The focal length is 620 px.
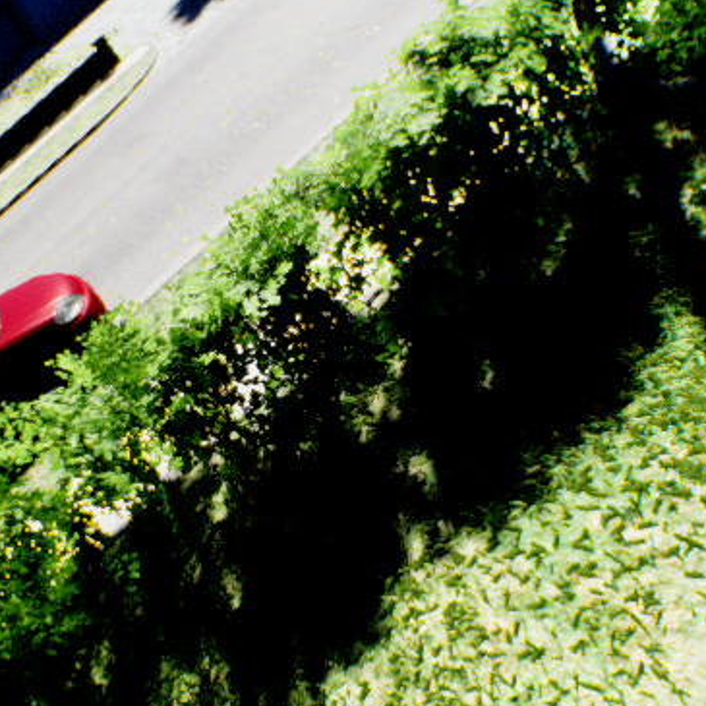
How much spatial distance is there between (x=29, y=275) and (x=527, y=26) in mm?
9513

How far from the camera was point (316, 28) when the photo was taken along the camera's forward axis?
1158 cm

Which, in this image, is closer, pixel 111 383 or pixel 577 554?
pixel 577 554

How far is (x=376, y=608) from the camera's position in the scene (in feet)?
13.5

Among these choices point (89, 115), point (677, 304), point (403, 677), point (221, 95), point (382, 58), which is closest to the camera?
point (403, 677)

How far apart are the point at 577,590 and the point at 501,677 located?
66cm

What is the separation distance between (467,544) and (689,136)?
3946 mm

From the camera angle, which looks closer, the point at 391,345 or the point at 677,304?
the point at 677,304

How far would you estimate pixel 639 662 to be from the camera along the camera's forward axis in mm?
3396

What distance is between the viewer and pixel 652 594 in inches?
141

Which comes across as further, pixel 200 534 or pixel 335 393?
pixel 200 534

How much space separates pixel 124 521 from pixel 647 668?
420cm

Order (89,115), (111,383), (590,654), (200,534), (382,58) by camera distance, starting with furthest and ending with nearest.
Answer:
(89,115) > (382,58) > (200,534) > (111,383) > (590,654)

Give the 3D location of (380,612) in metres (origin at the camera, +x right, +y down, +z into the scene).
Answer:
(0.15, 1.71, 4.14)

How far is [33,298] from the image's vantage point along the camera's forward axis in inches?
290

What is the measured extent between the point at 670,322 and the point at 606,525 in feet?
5.01

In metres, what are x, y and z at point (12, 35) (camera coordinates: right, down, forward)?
(-18.51, -17.24, 31.32)

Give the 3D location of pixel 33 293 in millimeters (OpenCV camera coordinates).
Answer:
(-4160, -782, 7507)

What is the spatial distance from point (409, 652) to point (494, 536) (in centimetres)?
90

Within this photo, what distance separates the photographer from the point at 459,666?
12.2 feet

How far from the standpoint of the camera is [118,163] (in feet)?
40.3

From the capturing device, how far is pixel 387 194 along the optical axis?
4415 millimetres

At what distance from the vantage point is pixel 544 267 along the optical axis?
5441mm
